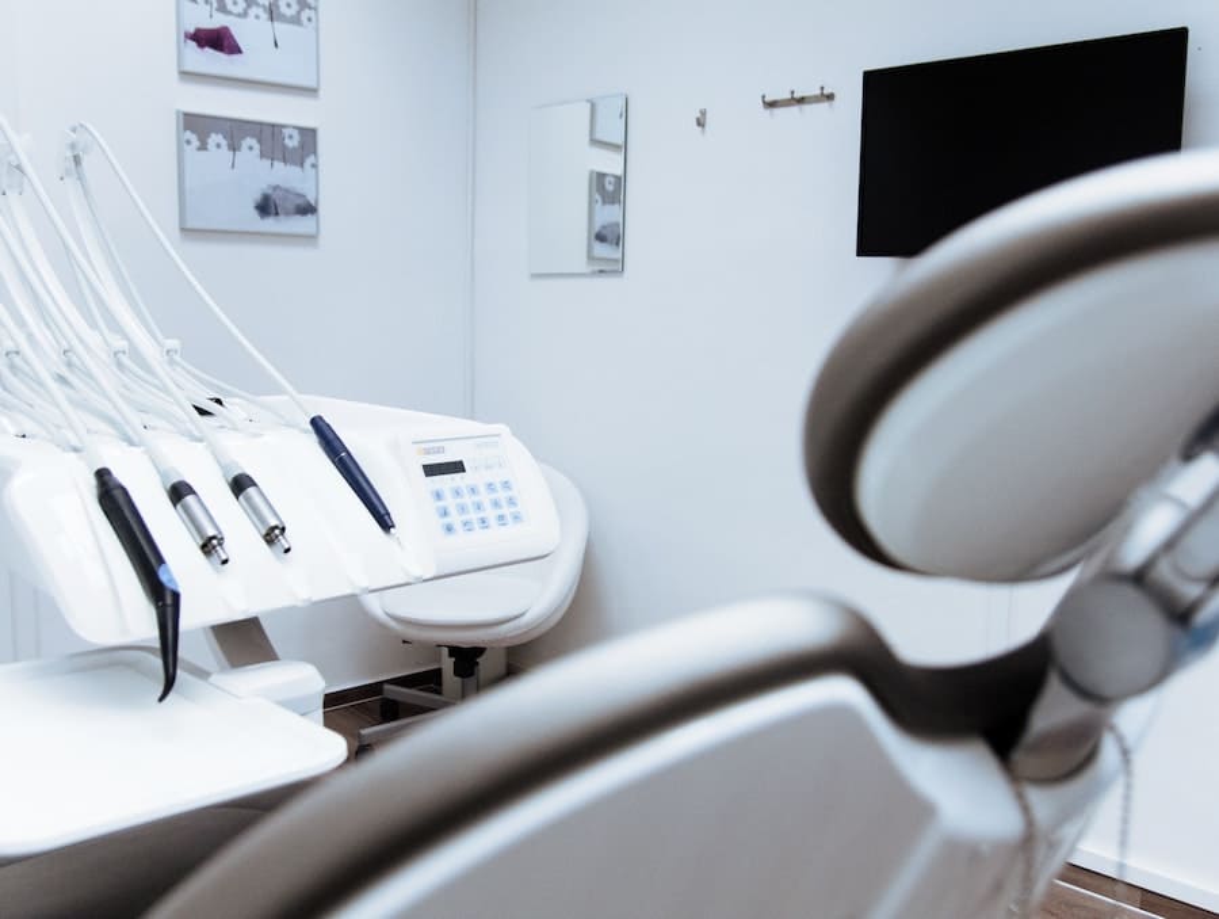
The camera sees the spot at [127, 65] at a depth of 339 centimeters.
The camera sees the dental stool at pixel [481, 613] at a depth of 343 centimeters.
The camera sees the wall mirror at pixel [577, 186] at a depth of 366 centimeters.
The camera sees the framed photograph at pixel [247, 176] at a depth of 355 centimeters.
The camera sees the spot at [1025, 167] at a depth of 287 centimeters.
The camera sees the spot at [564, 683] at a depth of 136 centimeters.
